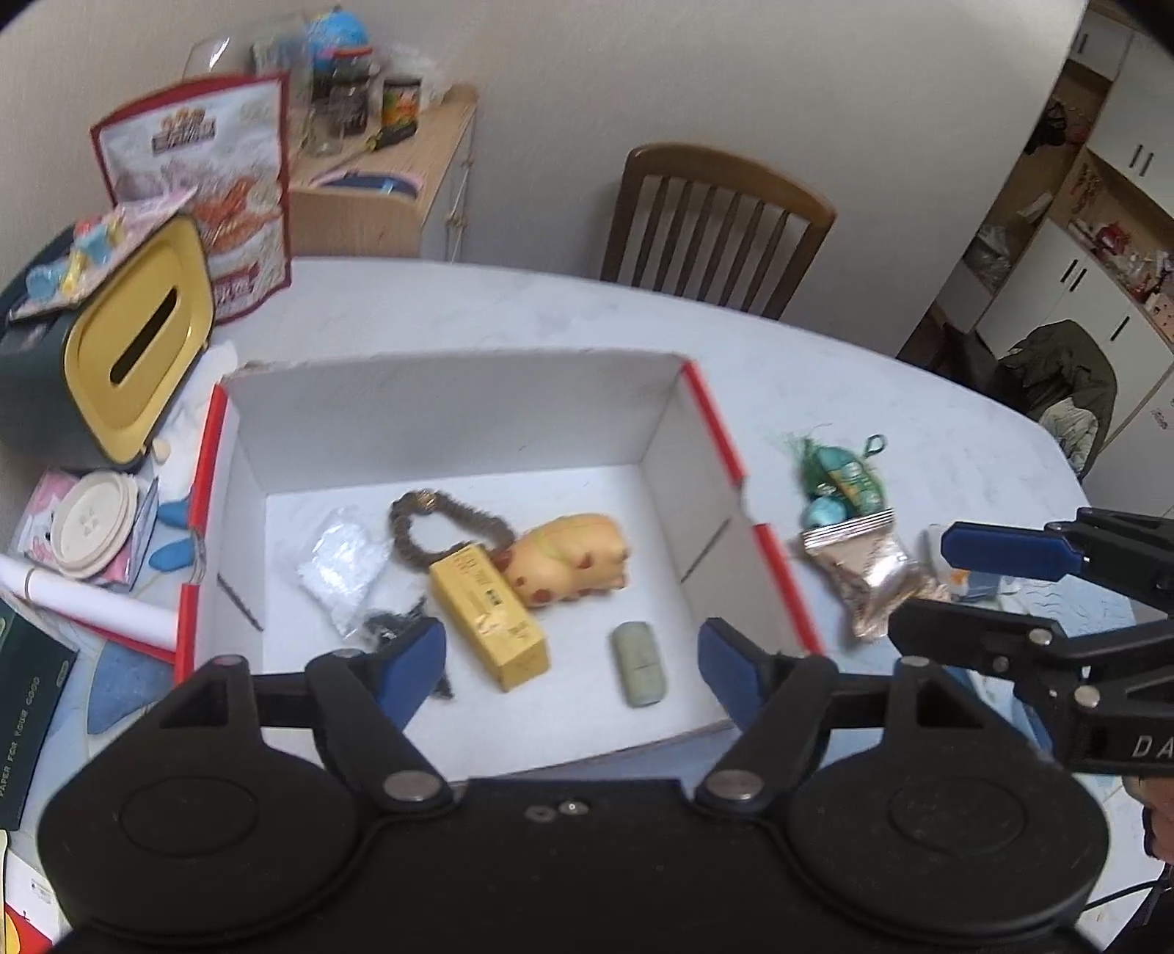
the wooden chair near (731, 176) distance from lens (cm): 89
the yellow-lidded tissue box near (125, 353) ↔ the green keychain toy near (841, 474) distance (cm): 53
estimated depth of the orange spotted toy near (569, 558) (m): 0.30
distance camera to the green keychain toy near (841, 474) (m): 0.39
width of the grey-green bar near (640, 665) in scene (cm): 3
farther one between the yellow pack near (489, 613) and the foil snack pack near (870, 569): foil snack pack
